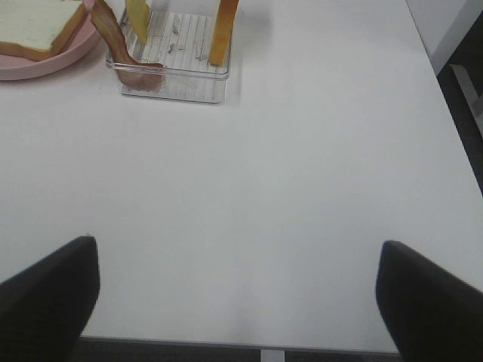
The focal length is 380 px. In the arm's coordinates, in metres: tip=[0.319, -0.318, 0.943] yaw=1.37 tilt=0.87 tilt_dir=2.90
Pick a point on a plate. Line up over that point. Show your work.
Plate: at (16, 68)
Spot straight below the gripper: (221, 333)
Error right in the picture ~ -0.225 m
Error up in the picture ~ 0.262 m
Picture right, in the arm's axes = (cos(yaw), sin(yaw)) = (cos(1.37), sin(1.37)) = (0.199, 0.980)
Picture up, in the arm's axes = (-sin(yaw), cos(yaw)) = (-0.980, 0.199)
Move = error right * picture right + error up * picture up = -0.225 * (0.199, 0.980) + 0.262 * (-0.980, 0.199) = (-0.302, -0.168) m
Goal = tip + move = (0.319, -0.318) + (-0.302, -0.168) = (0.017, -0.486) m
Distance to move = sqrt((-0.302)**2 + (-0.168)**2) = 0.346 m
Lined up to begin with (within 0.02 m)? 0.346 >= 0.02, so no
